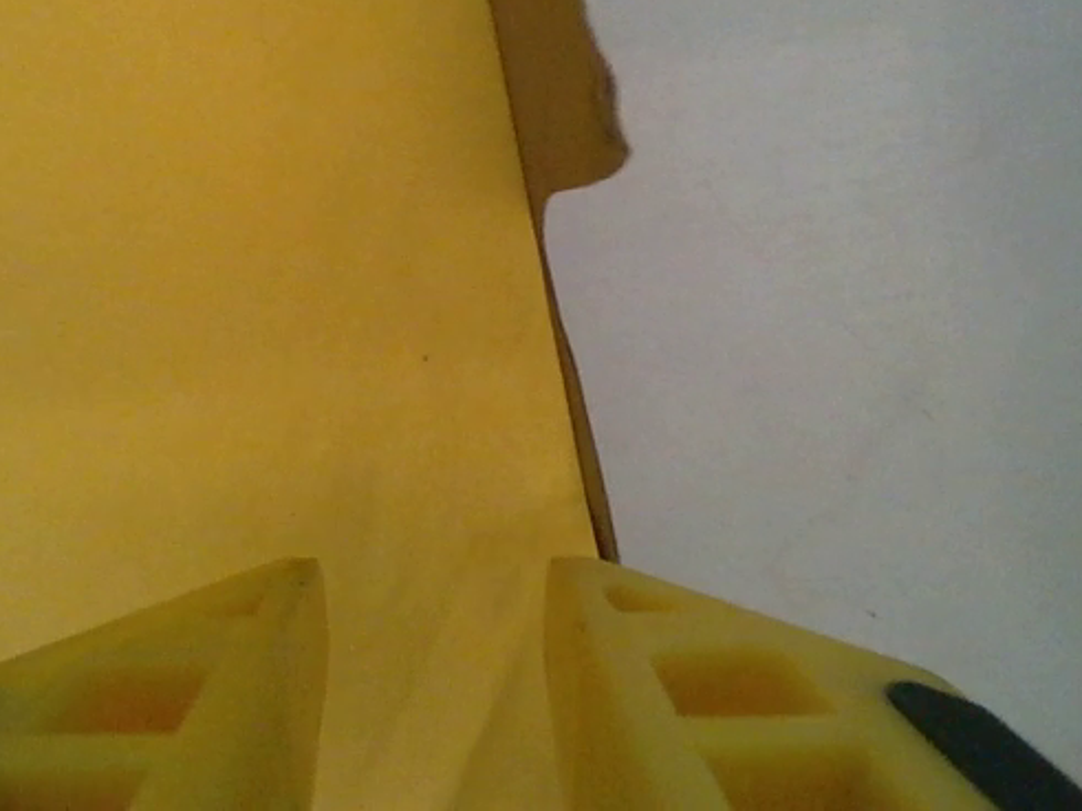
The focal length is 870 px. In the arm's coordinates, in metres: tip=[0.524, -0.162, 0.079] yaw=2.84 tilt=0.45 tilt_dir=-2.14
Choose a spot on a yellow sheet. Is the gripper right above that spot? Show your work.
Yellow sheet: at (126, 280)
Going straight down, the gripper lands at: (403, 510)
Error right in the picture ≈ -0.039 m
Error up in the picture ≈ 0.035 m
Picture right, in the arm's axes = (cos(yaw), sin(yaw)) = (cos(2.84), sin(2.84)) = (-0.955, 0.297)
Picture up, in the arm's axes = (-sin(yaw), cos(yaw)) = (-0.297, -0.955)
Move = error right × picture right + error up × picture up = -0.039 × (-0.955, 0.297) + 0.035 × (-0.297, -0.955) = (0.027, -0.045) m
New position = tip + move = (0.524, -0.162) + (0.027, -0.045) = (0.551, -0.207) m
Length of the move = √(0.027² + (-0.045)²) = 0.052 m
Lined up (within 0.02 m)? 0.052 ≥ 0.02, so no
